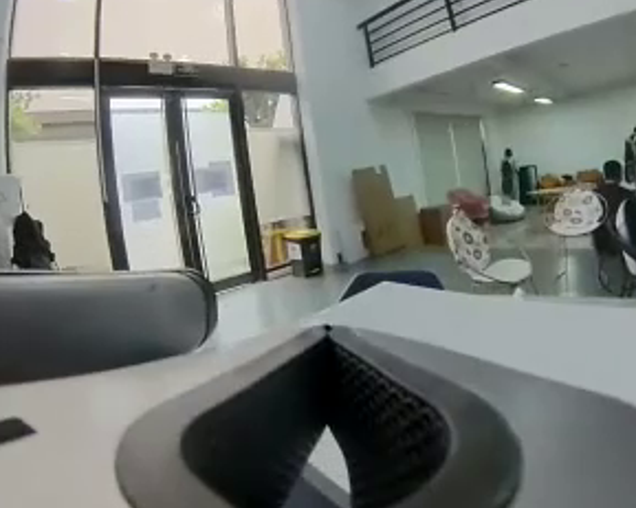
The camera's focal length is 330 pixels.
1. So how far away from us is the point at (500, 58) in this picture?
3.19 m
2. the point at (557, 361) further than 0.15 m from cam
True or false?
true
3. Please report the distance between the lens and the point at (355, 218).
4.42 m
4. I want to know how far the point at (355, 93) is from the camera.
4.35 m
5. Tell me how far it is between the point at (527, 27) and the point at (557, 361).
4.09 m
